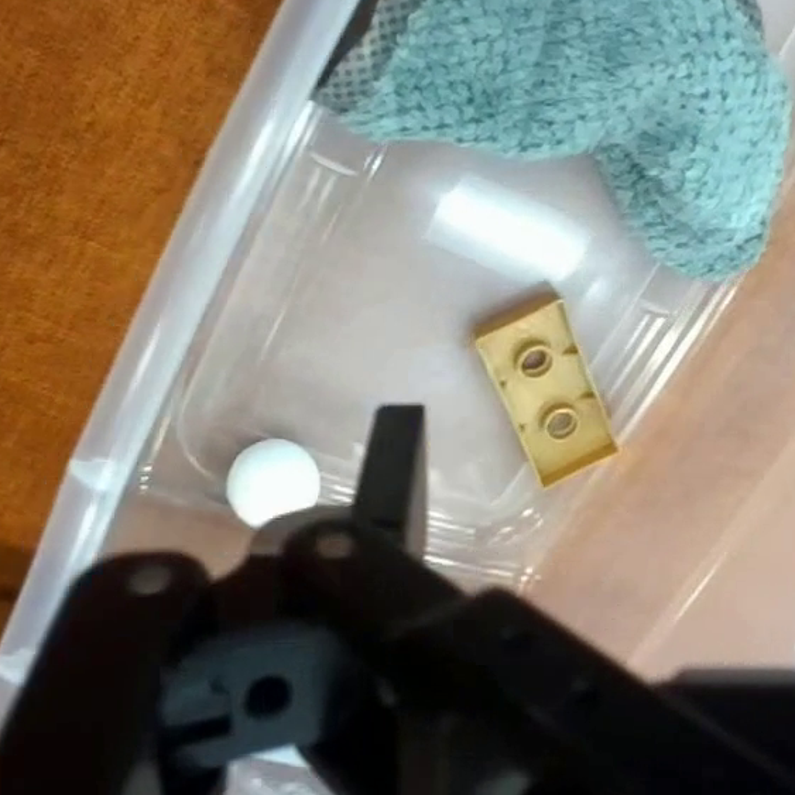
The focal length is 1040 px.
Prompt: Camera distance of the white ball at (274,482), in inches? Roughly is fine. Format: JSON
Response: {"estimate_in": 16}

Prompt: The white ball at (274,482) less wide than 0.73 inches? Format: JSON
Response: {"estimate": false}

